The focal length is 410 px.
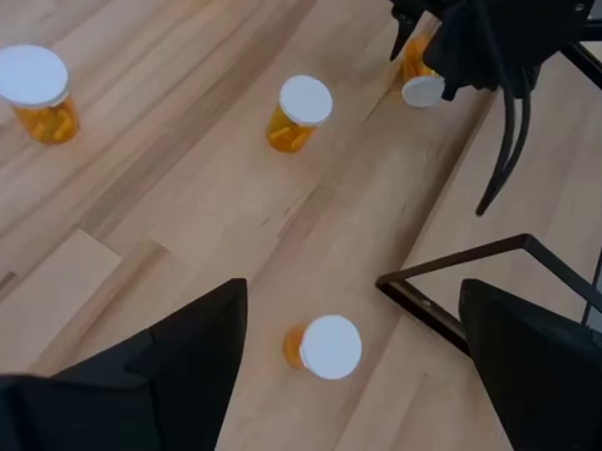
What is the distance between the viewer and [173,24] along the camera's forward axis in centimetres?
40.0

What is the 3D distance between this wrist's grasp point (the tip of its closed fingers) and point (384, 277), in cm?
28.1

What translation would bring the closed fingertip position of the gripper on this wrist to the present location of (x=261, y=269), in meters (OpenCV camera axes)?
(-0.050, 0.019, 0.252)

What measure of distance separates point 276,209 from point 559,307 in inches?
12.10

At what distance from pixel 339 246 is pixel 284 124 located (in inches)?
4.89

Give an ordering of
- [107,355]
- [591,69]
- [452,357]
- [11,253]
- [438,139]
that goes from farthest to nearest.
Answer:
1. [591,69]
2. [438,139]
3. [452,357]
4. [11,253]
5. [107,355]

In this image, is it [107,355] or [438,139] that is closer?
[107,355]

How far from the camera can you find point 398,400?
367 mm

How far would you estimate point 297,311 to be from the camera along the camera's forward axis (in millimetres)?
361

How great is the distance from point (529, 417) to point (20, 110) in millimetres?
343

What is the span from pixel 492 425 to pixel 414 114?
34.1cm

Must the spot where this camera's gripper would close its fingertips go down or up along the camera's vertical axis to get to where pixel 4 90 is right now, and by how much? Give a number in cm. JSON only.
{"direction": "up", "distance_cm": 10.8}

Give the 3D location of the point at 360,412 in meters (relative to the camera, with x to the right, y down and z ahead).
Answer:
(0.053, 0.166, 0.353)

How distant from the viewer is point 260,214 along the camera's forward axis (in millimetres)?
374

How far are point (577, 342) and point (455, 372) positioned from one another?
1.193 feet

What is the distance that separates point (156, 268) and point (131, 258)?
0.82 inches

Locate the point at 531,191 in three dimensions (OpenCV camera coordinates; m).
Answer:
(0.254, -0.038, 0.433)

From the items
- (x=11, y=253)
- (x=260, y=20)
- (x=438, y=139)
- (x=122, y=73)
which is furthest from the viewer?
(x=438, y=139)

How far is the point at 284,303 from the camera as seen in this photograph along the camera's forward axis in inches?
14.12

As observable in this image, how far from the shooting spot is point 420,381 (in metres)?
0.38

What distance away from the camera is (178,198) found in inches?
13.99

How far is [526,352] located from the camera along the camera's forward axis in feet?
0.25

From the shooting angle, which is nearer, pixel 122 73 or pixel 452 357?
pixel 122 73

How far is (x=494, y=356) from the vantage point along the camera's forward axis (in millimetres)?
86

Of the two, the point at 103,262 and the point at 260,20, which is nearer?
the point at 103,262

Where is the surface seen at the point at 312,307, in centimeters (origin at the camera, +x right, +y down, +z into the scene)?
(1.1, 7.4, 36.6)

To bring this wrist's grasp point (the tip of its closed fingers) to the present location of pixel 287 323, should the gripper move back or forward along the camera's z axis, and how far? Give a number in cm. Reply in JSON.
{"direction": "forward", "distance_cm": 24.6}
